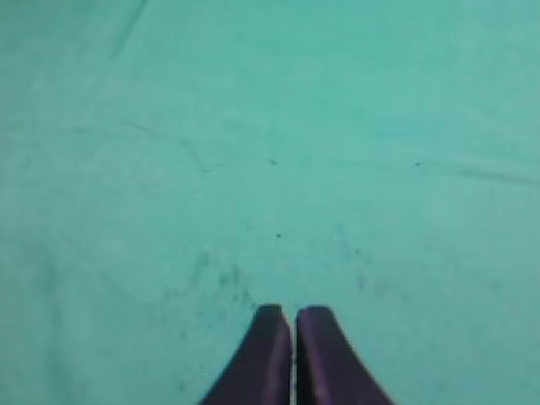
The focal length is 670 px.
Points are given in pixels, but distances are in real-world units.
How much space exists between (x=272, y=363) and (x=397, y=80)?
0.356 metres

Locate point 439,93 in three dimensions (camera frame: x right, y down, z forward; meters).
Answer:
(0.106, -0.068, 0.414)

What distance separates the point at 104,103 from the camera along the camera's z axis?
1.481 ft

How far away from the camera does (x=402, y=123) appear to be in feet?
1.324

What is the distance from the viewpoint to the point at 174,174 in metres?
0.405

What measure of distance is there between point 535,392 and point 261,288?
137mm

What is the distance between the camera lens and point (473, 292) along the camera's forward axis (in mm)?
331

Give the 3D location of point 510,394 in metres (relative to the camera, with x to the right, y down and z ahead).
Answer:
(0.106, 0.084, 0.300)

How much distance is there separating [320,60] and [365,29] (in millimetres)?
43

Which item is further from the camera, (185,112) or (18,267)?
(185,112)

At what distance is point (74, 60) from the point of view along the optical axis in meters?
0.483

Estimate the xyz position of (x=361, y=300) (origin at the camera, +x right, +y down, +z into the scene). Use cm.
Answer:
(4.6, 4.9, 33.8)

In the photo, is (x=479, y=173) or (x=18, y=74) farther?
(x=18, y=74)

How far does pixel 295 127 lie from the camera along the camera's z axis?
0.414 meters

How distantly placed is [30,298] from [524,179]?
0.900ft

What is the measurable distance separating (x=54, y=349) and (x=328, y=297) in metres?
0.140

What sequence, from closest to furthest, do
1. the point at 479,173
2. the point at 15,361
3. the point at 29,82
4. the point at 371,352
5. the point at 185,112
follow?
the point at 371,352 < the point at 15,361 < the point at 479,173 < the point at 185,112 < the point at 29,82

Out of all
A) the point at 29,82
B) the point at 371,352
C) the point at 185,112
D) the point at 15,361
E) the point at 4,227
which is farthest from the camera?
the point at 29,82

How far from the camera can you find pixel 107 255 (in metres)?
0.377

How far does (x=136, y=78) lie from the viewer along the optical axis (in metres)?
0.462

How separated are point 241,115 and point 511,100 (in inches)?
6.61

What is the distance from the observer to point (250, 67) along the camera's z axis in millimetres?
453

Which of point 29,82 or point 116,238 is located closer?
point 116,238
